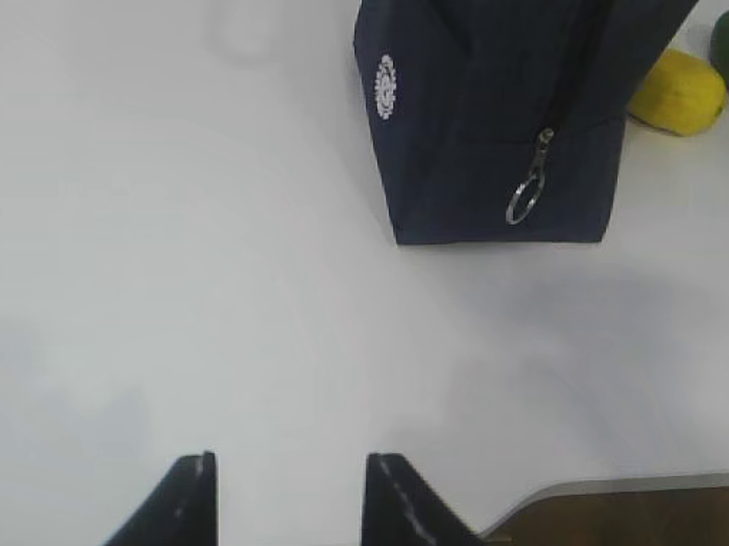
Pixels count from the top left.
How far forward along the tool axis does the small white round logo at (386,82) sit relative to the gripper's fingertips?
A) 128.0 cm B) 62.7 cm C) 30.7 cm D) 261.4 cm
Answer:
C) 30.7 cm
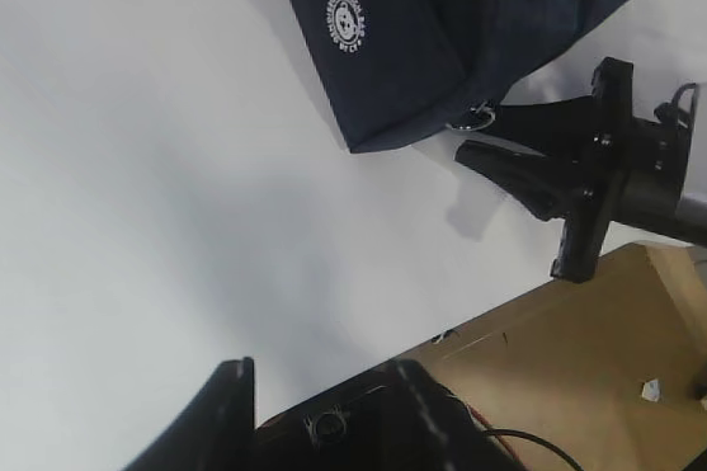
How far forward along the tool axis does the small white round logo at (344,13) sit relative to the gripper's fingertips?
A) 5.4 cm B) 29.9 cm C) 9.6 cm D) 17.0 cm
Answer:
B) 29.9 cm
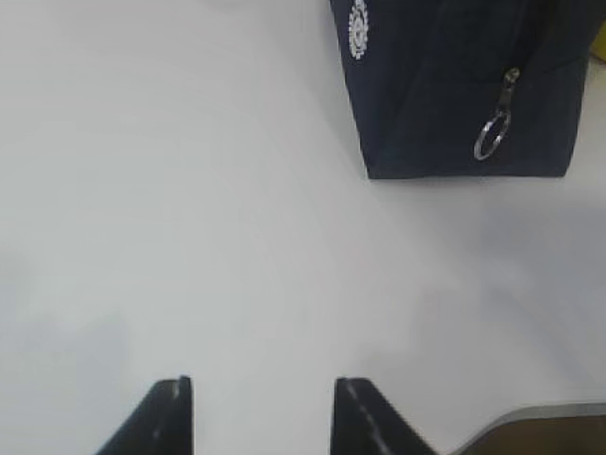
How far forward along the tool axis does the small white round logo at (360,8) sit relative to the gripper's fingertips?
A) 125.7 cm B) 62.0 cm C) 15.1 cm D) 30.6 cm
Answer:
D) 30.6 cm
